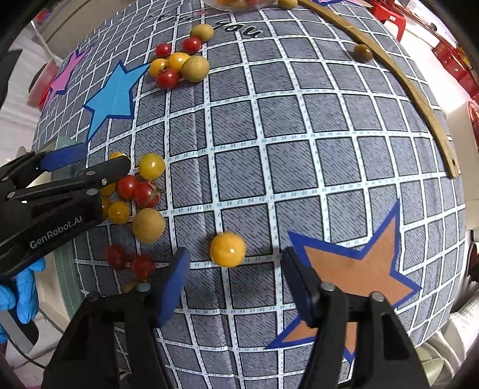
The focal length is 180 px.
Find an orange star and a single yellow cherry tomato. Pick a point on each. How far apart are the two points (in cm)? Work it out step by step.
Orange star: pixel (359, 269), depth ≈ 11.5 cm
Single yellow cherry tomato: pixel (227, 249), depth ≈ 11.5 cm
Gap across the image ≈ 10.6 cm
Depth gap = 11.5 − 11.5 = 0.0 cm
Distance = √(gap across the image² + depth gap²) = √(10.6² + 0.0²) = 10.6 cm
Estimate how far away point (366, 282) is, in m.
0.113
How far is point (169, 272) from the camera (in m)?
0.086
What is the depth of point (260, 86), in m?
0.134
